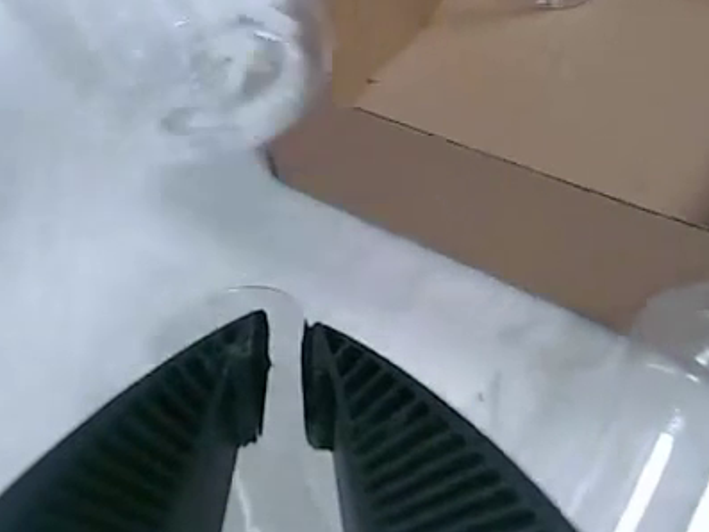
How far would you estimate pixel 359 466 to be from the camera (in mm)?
101

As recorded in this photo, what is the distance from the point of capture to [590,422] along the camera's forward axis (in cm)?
20.0

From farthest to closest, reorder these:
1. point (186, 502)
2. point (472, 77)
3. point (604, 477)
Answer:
point (472, 77), point (604, 477), point (186, 502)

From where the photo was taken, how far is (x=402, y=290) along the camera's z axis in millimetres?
227

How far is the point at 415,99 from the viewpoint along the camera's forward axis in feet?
0.865

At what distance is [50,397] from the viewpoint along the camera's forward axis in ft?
0.719

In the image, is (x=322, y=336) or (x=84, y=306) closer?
(x=322, y=336)

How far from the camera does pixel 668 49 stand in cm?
26.2

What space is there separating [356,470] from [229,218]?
158 millimetres

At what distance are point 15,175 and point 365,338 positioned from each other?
0.457 feet

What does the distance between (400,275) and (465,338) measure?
0.026m

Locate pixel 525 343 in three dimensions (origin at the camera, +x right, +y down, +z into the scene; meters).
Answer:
(0.045, 0.020, 0.213)

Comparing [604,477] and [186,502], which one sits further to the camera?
[604,477]

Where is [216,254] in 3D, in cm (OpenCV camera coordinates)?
(-4.2, -0.3, 24.1)

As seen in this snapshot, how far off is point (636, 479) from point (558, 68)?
0.440ft

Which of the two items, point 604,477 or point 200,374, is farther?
point 604,477

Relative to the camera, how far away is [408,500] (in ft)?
0.308

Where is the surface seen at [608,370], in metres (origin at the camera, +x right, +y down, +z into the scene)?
(0.063, 0.026, 0.206)

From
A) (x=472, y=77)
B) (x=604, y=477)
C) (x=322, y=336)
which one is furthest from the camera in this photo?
(x=472, y=77)

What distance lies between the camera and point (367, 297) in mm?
227

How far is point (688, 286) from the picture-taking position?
0.177 meters

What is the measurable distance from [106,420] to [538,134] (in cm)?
17.8

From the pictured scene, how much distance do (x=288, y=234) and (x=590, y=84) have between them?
0.353ft
